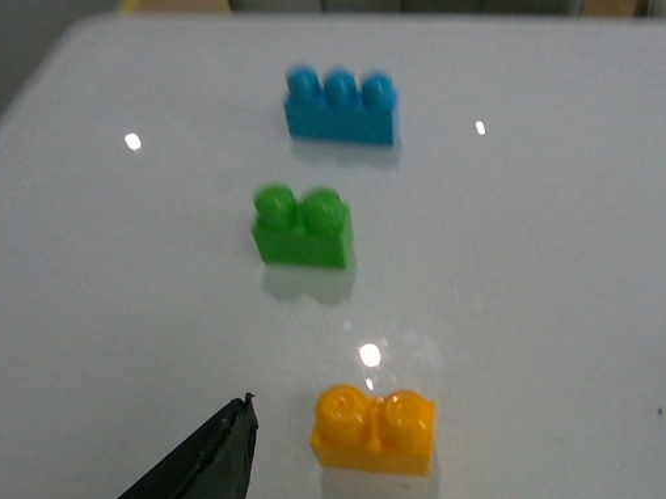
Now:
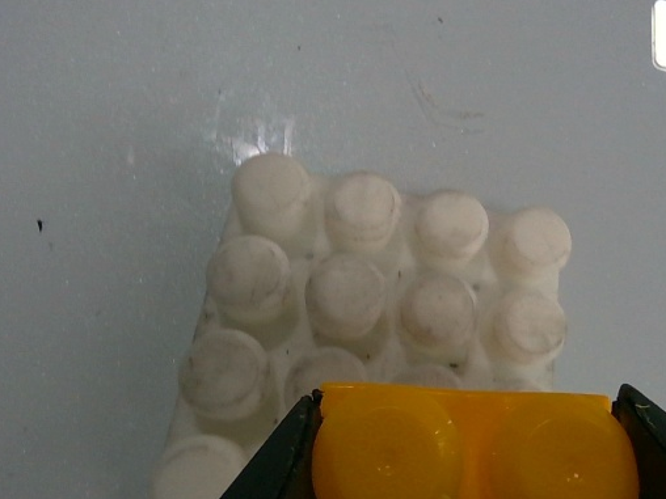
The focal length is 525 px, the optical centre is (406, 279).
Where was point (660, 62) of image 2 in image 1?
out of view
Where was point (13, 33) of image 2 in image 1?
[570, 316]
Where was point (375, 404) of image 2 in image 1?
moved
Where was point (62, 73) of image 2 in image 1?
[608, 334]
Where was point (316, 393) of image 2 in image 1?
on the gripper
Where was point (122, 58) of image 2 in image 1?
[632, 319]
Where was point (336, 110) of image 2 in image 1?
out of view
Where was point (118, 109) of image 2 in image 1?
[650, 350]
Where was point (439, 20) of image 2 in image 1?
out of view
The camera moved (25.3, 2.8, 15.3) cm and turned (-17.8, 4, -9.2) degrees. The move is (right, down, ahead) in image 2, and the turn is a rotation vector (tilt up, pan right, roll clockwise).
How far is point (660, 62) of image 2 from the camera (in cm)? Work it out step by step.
Same point in image 1: out of view, so can't triangulate
Depth ≈ 25.6 cm
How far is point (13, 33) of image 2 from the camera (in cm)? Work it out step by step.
Same point in image 1: (570, 316)
Lens distortion: small
Without the rotation = (570, 316) rotated by (17.8, -4, 9.2) degrees = (538, 175)
Shift in x = 538 - 13 = 525 px
Pixels from centre = 538 - 406 = 132 px
Depth = (focal length * move right - pixels from centre * move ahead) / shift = (525 * 25.3 - 132 * 15.3) / 525 = (13282.5 - 2019.6) / 525 = 11262.9 / 525 = 21.5 cm
